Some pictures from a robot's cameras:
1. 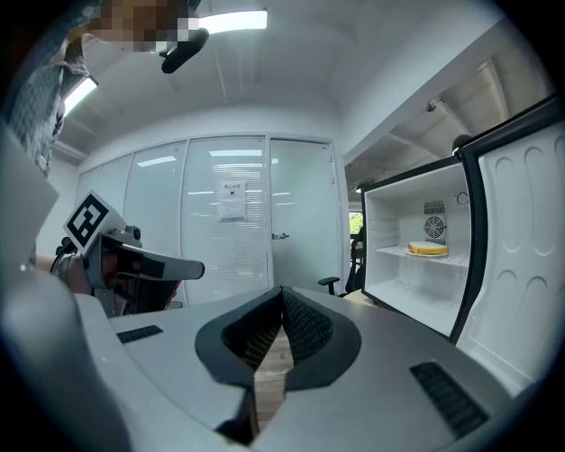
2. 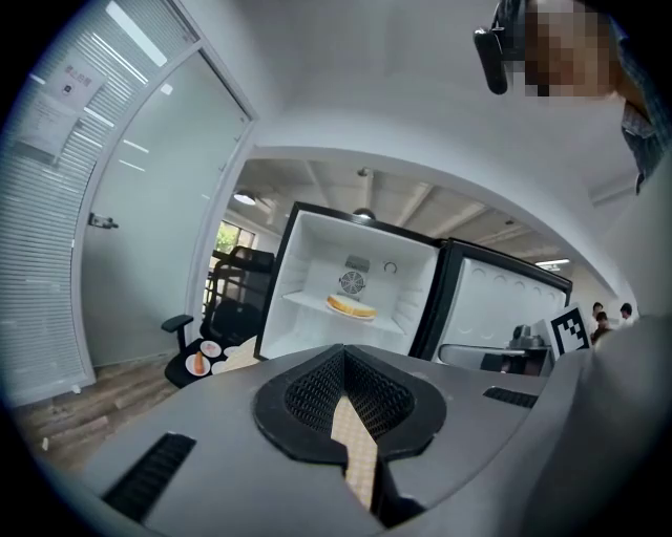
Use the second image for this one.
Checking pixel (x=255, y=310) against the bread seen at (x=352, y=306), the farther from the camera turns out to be pixel (x=255, y=310).
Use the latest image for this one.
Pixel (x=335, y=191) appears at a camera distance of 333 centimetres.
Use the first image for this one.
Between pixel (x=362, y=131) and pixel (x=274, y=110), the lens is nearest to pixel (x=362, y=131).
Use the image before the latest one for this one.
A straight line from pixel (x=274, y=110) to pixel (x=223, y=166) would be 113 centimetres long.
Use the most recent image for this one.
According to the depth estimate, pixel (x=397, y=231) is 37 centimetres from the camera.
